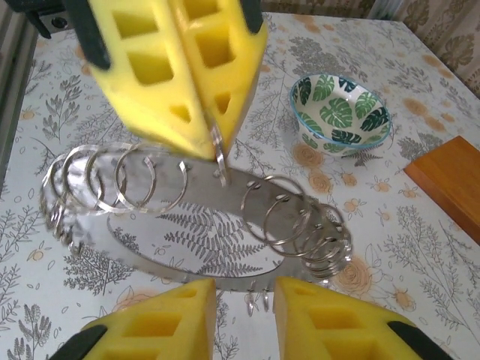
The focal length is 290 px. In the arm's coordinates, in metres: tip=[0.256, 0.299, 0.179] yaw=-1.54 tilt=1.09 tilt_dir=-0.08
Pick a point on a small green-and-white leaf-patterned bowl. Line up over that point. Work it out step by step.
Small green-and-white leaf-patterned bowl: pixel (343, 119)
Where the gripper would land: (202, 352)
Error right in the picture: about 0.168 m
Error up in the picture: about 0.266 m
Picture right, in the arm's axes = (cos(yaw), sin(yaw)) = (cos(-1.54), sin(-1.54)) = (0.031, -1.000)
Picture up, in the arm's axes = (-sin(yaw), cos(yaw)) = (1.000, 0.031)
Move = error right * picture right + error up * picture up = 0.168 * (0.031, -1.000) + 0.266 * (1.000, 0.031) = (0.271, -0.160) m
New position = tip + move = (0.256, 0.299) + (0.271, -0.160) = (0.527, 0.139) m
Distance to move = sqrt(0.271^2 + (-0.160)^2) = 0.315 m
Lined up already (within 0.02 m)? 0.315 >= 0.02, so no
